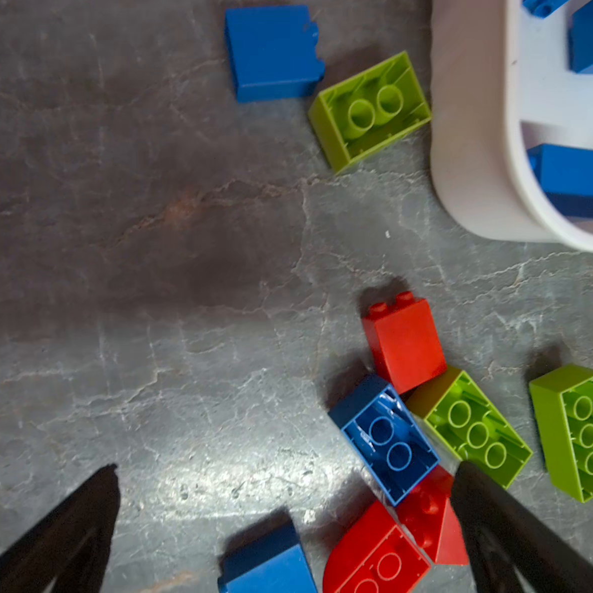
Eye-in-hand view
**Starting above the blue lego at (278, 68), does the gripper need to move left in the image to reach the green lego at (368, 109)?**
no

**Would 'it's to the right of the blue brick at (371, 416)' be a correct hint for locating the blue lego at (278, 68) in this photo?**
no

